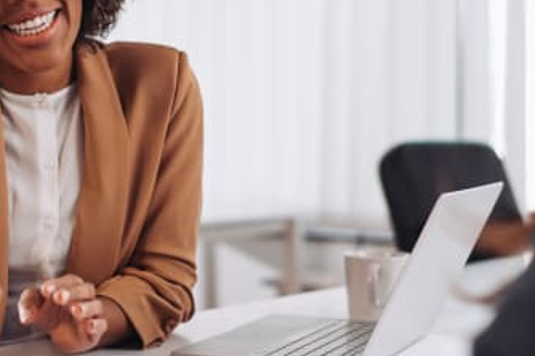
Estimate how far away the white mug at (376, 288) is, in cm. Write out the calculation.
Edge pixels: (374, 248), (374, 321)
True size ≈ 10.5 cm
Size in the image = 321 - 248 = 73 px
Focal length ≈ 1050 px
Distance = focal length * true size / size in the image = 1050 * 10.5 / 73 = 151.0 cm
